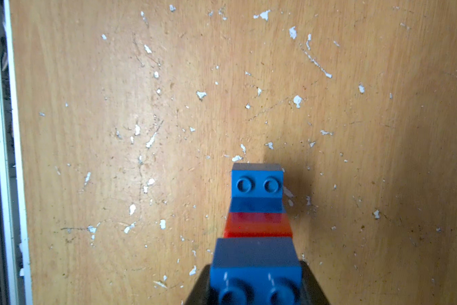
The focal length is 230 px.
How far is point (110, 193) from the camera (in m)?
0.20
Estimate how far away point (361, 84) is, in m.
0.18
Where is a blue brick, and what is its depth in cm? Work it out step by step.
Location: (256, 271)
Opposite edges: (215, 294), (298, 293)
Size in the image = sqrt((298 - 215)**2 + (294 - 293)**2) = 83 px
Actual size ~ 2.7 cm
Depth = focal length * actual size / size in the image = 230 * 2.7 / 83 = 7.5 cm
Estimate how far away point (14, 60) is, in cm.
18.5
